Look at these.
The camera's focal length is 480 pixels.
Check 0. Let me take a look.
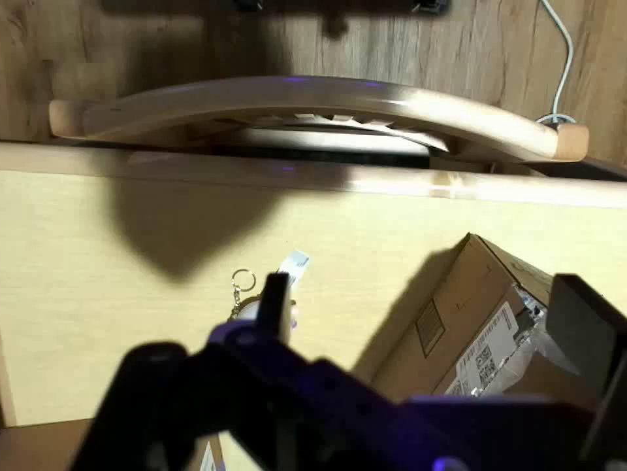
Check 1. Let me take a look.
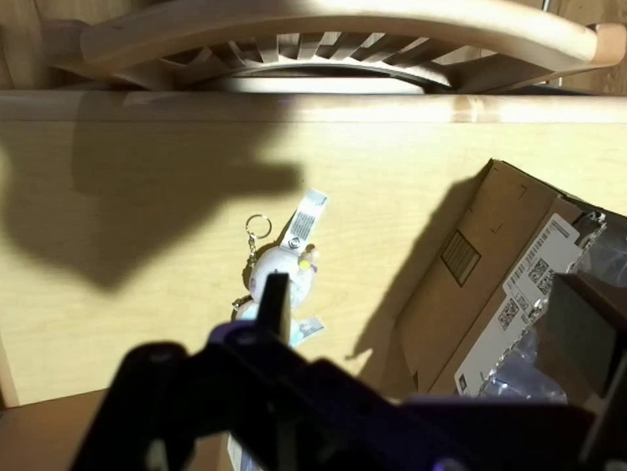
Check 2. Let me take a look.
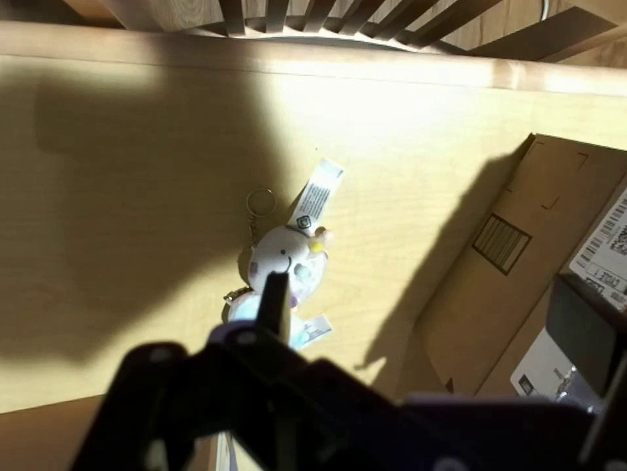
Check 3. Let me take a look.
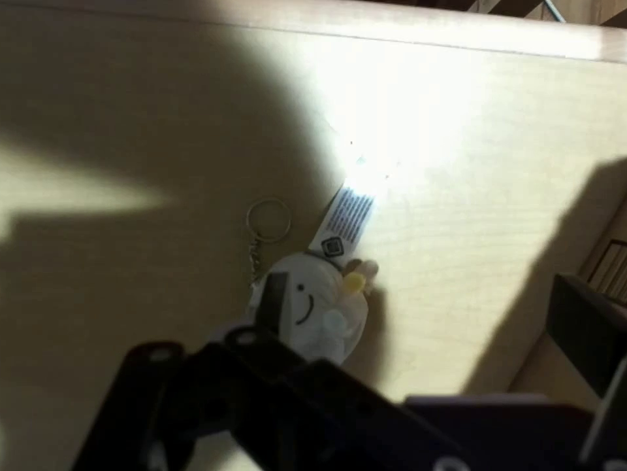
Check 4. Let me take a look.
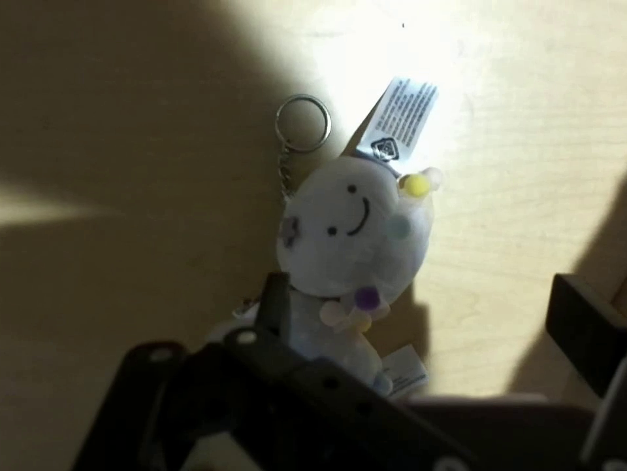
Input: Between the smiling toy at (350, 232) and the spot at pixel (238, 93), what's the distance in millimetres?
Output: Just about 95 mm.
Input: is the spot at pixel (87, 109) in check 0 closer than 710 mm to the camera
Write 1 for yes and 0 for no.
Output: 1
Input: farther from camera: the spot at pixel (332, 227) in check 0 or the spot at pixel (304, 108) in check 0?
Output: Farther: the spot at pixel (332, 227) in check 0
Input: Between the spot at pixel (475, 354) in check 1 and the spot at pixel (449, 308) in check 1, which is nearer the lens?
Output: Pretty sure it's the spot at pixel (475, 354) in check 1.
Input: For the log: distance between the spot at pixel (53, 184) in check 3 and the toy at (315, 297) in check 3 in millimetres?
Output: About 167 mm apart.
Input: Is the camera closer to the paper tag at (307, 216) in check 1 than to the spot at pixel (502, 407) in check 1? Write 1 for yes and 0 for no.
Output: 0
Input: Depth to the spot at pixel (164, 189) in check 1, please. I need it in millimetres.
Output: Roughly 505 mm from the viewpoint.
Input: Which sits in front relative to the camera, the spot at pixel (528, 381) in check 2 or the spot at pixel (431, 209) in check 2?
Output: The spot at pixel (528, 381) in check 2 is closest.
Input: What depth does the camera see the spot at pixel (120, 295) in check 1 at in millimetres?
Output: The camera is 548 mm from the spot at pixel (120, 295) in check 1.
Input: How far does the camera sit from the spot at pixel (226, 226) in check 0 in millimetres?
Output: Estimated at 541 mm.
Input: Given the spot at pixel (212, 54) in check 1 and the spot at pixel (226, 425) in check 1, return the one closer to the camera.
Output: The spot at pixel (226, 425) in check 1 is nearer.
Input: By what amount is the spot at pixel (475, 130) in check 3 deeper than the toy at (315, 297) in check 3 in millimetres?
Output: 47 mm farther.
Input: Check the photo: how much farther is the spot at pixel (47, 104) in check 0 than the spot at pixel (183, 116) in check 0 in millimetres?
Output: I'd say 901 mm.
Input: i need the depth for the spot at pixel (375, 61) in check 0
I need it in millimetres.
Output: Its depth is about 1251 mm.
